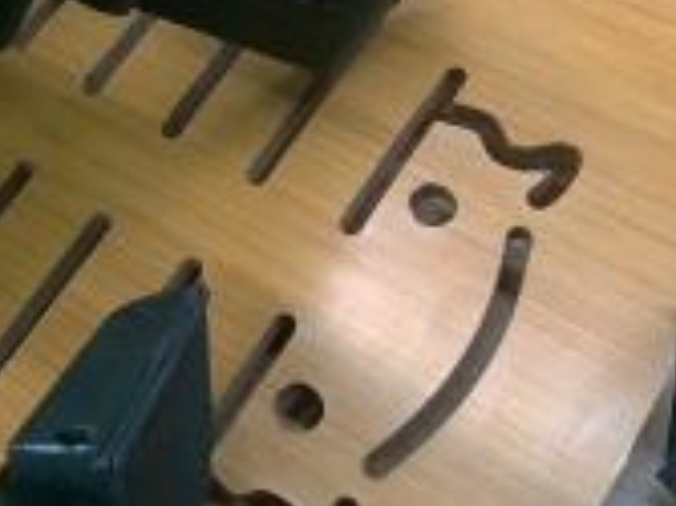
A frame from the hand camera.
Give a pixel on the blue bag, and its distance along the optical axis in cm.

not in the image

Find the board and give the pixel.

(325, 216)

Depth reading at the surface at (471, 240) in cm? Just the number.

9.9

